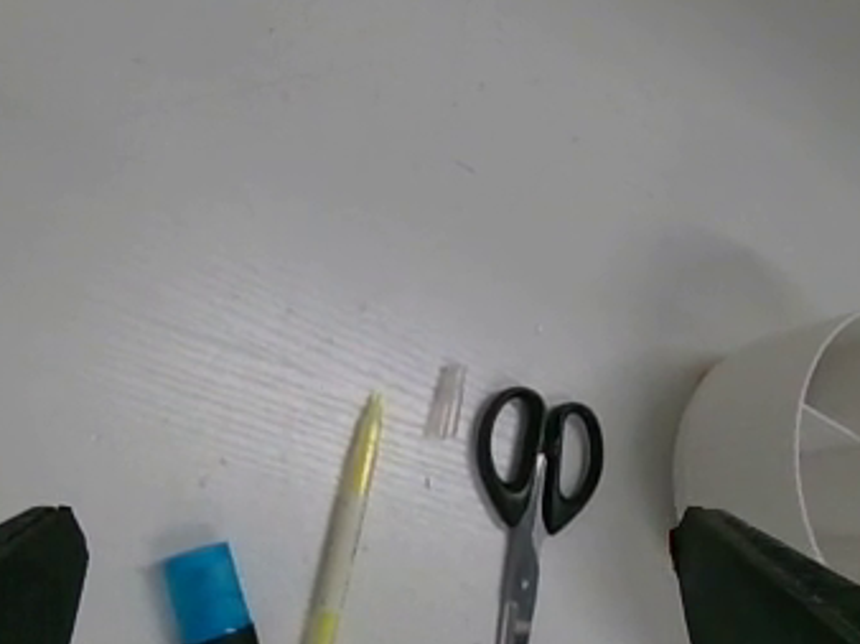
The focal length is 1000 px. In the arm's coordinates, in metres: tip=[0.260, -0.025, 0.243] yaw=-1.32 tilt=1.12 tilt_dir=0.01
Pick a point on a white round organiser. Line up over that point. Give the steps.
White round organiser: at (848, 436)
Spot straight below the gripper: (108, 569)
Gap right in the image ~ 0.280 m
Gap up in the image ~ 0.053 m
Image right, in the arm's axes = (cos(yaw), sin(yaw)) = (cos(-1.32), sin(-1.32)) = (0.248, -0.969)
Image up, in the arm's axes = (-sin(yaw), cos(yaw)) = (0.969, 0.248)
Move = gap right * image right + gap up * image up = 0.280 * (0.248, -0.969) + 0.053 * (0.969, 0.248) = (0.121, -0.258) m
Goal = tip + move = (0.260, -0.025) + (0.121, -0.258) = (0.381, -0.283) m
Length of the move = sqrt(0.121**2 + (-0.258)**2) = 0.285 m
Lined up already (within 0.02 m)? 0.285 >= 0.02, so no
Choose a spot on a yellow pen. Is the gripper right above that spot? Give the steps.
Yellow pen: at (344, 530)
Spot straight below the gripper: (108, 569)
Gap right in the image ~ 0.092 m
Gap up in the image ~ 0.016 m
Image right, in the arm's axes = (cos(yaw), sin(yaw)) = (cos(-1.32), sin(-1.32)) = (0.248, -0.969)
Image up, in the arm's axes = (-sin(yaw), cos(yaw)) = (0.969, 0.248)
Move = gap right * image right + gap up * image up = 0.092 * (0.248, -0.969) + 0.016 * (0.969, 0.248) = (0.038, -0.085) m
Goal = tip + move = (0.260, -0.025) + (0.038, -0.085) = (0.298, -0.110) m
Length of the move = sqrt(0.038**2 + (-0.085)**2) = 0.093 m
Lined up (within 0.02 m)? 0.093 >= 0.02, so no
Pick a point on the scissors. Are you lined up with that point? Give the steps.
Scissors: at (530, 505)
Spot straight below the gripper: (108, 569)
Gap right in the image ~ 0.181 m
Gap up in the image ~ 0.029 m
Image right, in the arm's axes = (cos(yaw), sin(yaw)) = (cos(-1.32), sin(-1.32)) = (0.248, -0.969)
Image up, in the arm's axes = (-sin(yaw), cos(yaw)) = (0.969, 0.248)
Move = gap right * image right + gap up * image up = 0.181 * (0.248, -0.969) + 0.029 * (0.969, 0.248) = (0.073, -0.168) m
Goal = tip + move = (0.260, -0.025) + (0.073, -0.168) = (0.333, -0.193) m
Length of the move = sqrt(0.073**2 + (-0.168)**2) = 0.183 m
Lined up (within 0.02 m)? 0.183 >= 0.02, so no
